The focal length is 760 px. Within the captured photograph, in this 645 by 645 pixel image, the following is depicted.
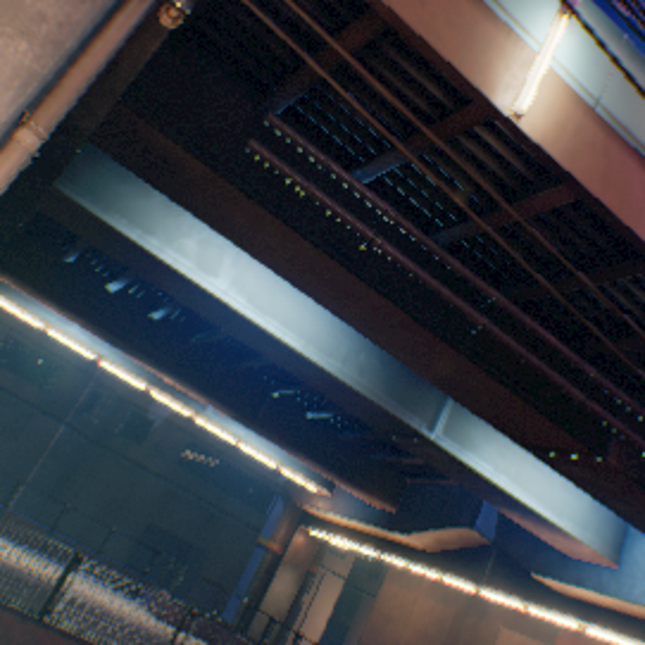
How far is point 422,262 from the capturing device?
12613 mm

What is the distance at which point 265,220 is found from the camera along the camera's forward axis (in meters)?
11.7

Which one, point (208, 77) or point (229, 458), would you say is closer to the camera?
point (208, 77)

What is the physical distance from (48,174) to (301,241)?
159 inches

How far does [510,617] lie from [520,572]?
24.2ft

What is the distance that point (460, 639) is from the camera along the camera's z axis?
34.3m

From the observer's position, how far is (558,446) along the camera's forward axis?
48.6 feet

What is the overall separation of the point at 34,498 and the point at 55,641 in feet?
113

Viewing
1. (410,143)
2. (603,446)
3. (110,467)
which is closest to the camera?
(410,143)

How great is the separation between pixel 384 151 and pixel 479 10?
2.59 metres

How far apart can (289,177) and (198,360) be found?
1763cm

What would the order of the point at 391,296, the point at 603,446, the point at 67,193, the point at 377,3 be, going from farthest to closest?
the point at 67,193
the point at 603,446
the point at 391,296
the point at 377,3

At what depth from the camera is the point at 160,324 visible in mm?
27506

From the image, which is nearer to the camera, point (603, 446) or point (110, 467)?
point (603, 446)

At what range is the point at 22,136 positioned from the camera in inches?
248

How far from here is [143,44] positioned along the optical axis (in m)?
8.05

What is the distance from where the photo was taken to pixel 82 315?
1036 inches

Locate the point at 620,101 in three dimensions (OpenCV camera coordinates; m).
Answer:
(4.19, -3.13, 10.12)

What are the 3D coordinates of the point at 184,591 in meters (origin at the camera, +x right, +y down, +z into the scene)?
(-8.24, 16.10, 49.98)

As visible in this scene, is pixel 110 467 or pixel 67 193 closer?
pixel 67 193

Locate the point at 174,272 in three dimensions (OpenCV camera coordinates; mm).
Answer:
(-3108, -1177, 16585)

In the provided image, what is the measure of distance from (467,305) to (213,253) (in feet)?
21.1
